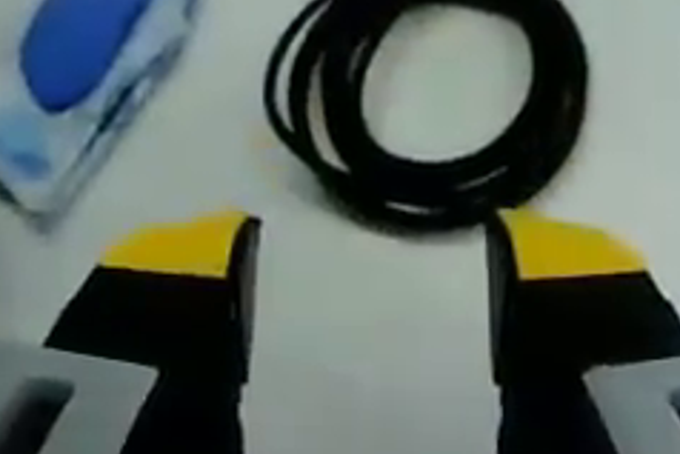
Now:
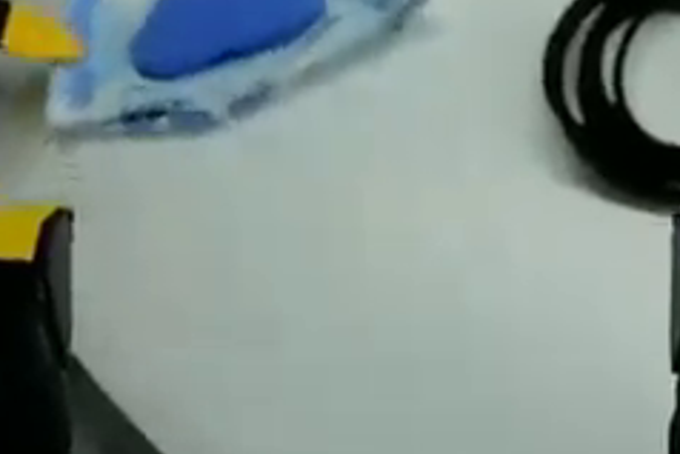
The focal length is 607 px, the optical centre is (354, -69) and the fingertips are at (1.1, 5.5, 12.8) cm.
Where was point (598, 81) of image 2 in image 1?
[336, 90]
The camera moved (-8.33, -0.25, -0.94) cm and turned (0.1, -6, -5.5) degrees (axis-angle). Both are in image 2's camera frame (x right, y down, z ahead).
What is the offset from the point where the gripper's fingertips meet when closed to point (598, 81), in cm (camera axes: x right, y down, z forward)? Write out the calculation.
In image 1: (336, 90)
Lens distortion: too large to triangulate
Estimated depth ≈ 21.6 cm
Right of the camera ≈ 9.4 cm
Down from the camera ≈ 5.8 cm
From the fingertips = (right, down, depth) - fingertips = (9.4, 5.8, 21.6) - (1.1, 5.5, 12.8) = (8.3, 0.3, 8.8) cm
Between the fingers? no
